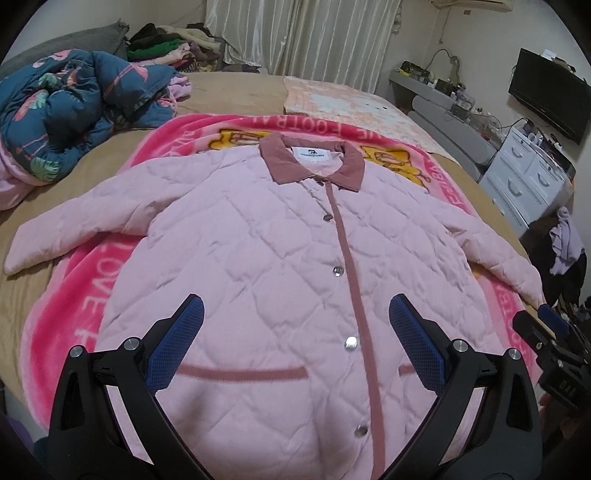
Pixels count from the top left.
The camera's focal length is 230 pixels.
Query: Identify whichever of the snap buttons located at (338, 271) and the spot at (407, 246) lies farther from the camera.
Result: spot at (407, 246)
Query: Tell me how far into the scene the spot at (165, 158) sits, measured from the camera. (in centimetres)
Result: 37.1
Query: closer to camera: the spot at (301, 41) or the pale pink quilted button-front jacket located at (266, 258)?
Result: pale pink quilted button-front jacket located at (266, 258)
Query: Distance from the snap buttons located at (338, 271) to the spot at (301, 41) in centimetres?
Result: 263.3
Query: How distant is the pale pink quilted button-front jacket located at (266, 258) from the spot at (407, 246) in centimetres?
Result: 22.7
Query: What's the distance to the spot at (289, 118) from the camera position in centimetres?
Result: 60.8
